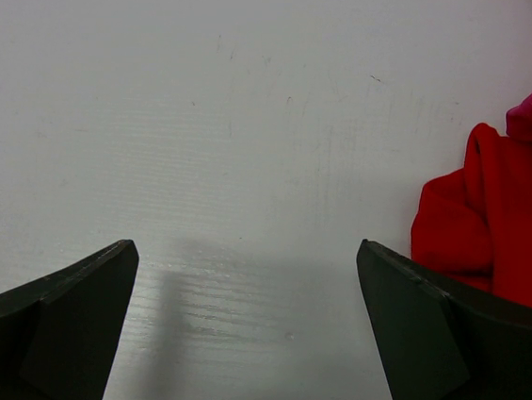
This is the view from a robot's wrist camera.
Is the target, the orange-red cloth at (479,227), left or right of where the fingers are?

Right.

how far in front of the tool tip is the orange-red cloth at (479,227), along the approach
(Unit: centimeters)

About 1.3 cm.

